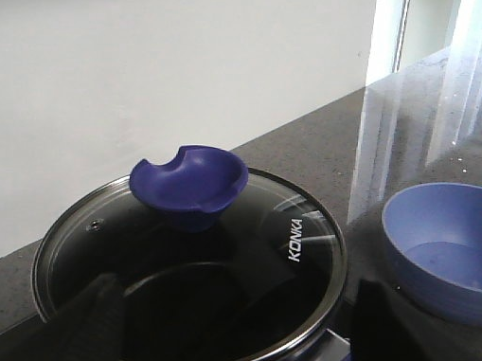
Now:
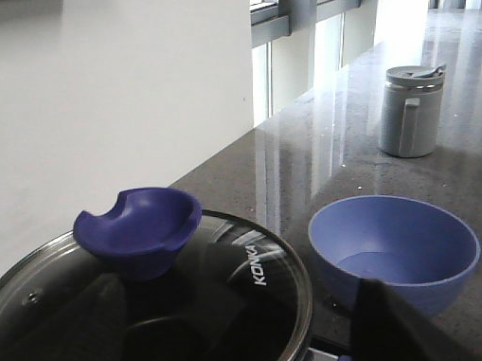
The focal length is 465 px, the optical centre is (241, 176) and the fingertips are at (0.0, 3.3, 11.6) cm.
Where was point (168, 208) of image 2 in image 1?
[218, 171]
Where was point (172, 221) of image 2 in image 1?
[219, 184]
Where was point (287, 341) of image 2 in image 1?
[306, 318]
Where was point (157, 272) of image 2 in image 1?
[199, 227]
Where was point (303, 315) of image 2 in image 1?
[330, 296]
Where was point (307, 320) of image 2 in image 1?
[332, 301]
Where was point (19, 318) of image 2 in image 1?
[84, 240]
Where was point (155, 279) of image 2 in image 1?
[198, 232]
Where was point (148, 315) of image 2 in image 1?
[184, 264]
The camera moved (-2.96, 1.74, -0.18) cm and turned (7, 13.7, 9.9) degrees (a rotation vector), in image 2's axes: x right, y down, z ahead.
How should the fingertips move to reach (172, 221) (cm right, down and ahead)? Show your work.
Match in image 1: (219, 184)
Lens distortion: small
Without the rotation = (219, 184) rotated by (-7, -13.7, -9.9) degrees = (111, 257)
Shift in x = 111 - 172 = -61 px
Pixels from centre = 111 - 241 = -130 px
Depth = (focal length * move right - pixels from centre * move ahead) / shift = (465 * (-2.96) - (-130) * (-0.18)) / (-61) = (-1376.4 - 23.4) / (-61) = -1399.8 / (-61) = 22.9 cm
Right of the camera = (x - centre x) * depth / focal length = (172 - 241) * 22.9 / 465 = -3.4 cm
Down from the camera = (y - centre y) * depth / focal length = (221 - 176) * 22.9 / 465 = 2.2 cm
Offset = (right, down, depth) - fingertips = (-3.4, 2.2, 22.9) - (0.0, 3.3, 11.6) = (-3.4, -1.1, 11.3) cm
Between the fingers? no
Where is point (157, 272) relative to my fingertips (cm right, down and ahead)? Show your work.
Match in image 1: (199, 227)
Lens distortion: small
Without the rotation = (199, 227) rotated by (-7, -13.7, -9.9) degrees = (96, 307)
Shift in x = 96 - 157 = -61 px
Pixels from centre = 96 - 241 = -145 px
Depth = (focal length * move right - pixels from centre * move ahead) / shift = (465 * (-2.96) - (-145) * (-0.18)) / (-61) = (-1376.4 - 26.1) / (-61) = -1402.5 / (-61) = 23.0 cm
Right of the camera = (x - centre x) * depth / focal length = (157 - 241) * 23.0 / 465 = -4.2 cm
Down from the camera = (y - centre y) * depth / focal length = (272 - 176) * 23.0 / 465 = 4.7 cm
Offset = (right, down, depth) - fingertips = (-4.2, 4.7, 23.0) - (0.0, 3.3, 11.6) = (-4.2, 1.4, 11.4) cm
Between the fingers? no
